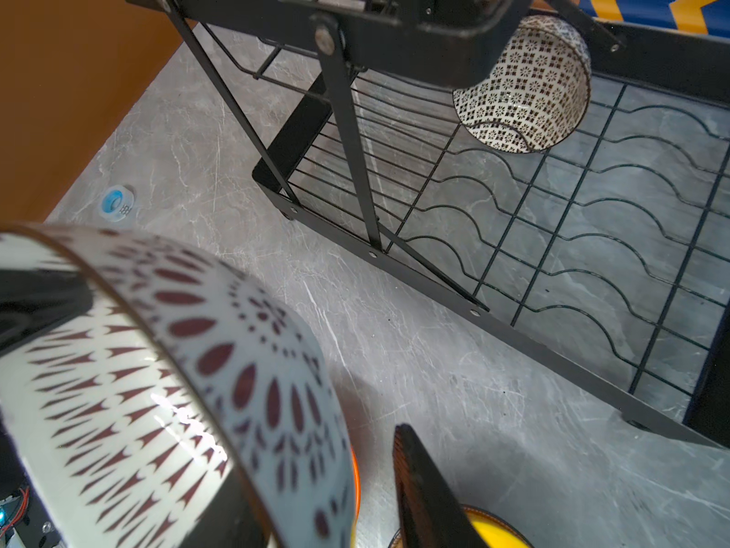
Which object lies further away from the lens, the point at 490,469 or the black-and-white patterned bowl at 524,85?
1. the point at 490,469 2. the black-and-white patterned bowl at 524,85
2. the black-and-white patterned bowl at 524,85

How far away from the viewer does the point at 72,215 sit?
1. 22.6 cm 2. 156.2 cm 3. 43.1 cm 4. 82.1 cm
3. 43.1 cm

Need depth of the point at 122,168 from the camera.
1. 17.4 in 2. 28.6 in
1. 17.4 in

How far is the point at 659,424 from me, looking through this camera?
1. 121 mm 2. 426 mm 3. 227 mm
3. 227 mm

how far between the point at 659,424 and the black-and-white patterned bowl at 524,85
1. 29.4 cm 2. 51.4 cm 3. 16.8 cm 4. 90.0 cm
1. 29.4 cm

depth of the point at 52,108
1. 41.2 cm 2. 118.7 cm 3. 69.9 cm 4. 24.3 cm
1. 41.2 cm

